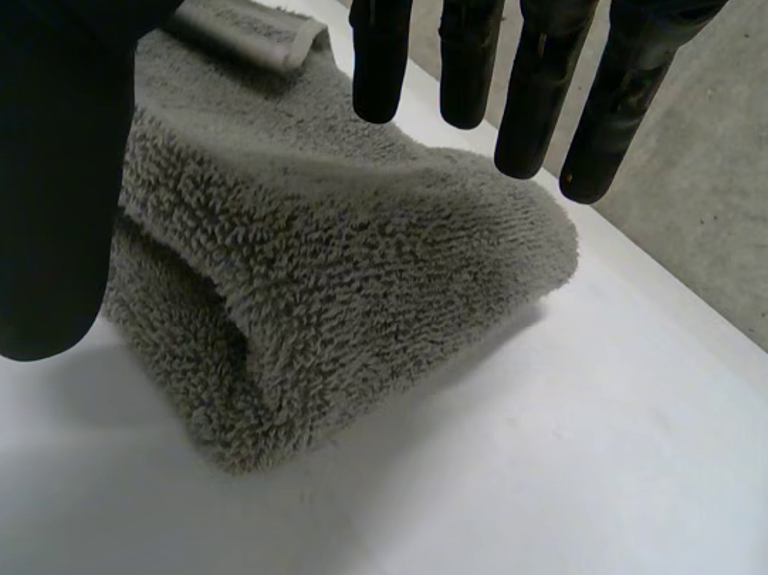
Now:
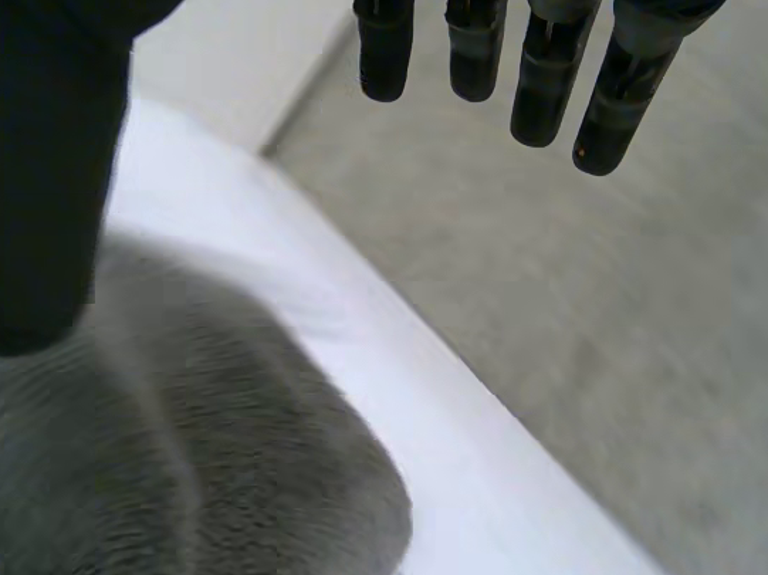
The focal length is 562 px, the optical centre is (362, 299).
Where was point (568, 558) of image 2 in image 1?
[664, 319]
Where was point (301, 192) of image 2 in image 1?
[337, 0]
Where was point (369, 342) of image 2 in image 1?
[432, 125]
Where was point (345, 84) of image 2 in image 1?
out of view
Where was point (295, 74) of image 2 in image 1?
out of view
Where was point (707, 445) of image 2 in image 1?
out of view
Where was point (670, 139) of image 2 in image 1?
out of view
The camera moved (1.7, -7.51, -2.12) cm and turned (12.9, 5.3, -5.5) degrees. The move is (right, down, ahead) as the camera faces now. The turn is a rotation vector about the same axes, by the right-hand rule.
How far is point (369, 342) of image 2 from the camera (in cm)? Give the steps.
Same point in image 1: (432, 125)
Lens distortion: small
With the camera's turn undone = (432, 125) rotated by (-12.9, -5.3, 5.5) degrees = (387, 262)
Shift in y = 262 − 342 = -80 px
Pixels from centre = 262 − 299 = -37 px
Depth = (focal length × move down − pixels from centre × move ahead) / shift = (562 × (-7.51) − (-37) × (-2.12)) / (-80) = (-4220.62 − 78.44) / (-80) = -4299.06 / (-80) = 53.7 cm
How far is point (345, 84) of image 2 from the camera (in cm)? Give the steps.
Same point in image 1: out of view, so can't triangulate
Depth by eye ≈ 87.0 cm
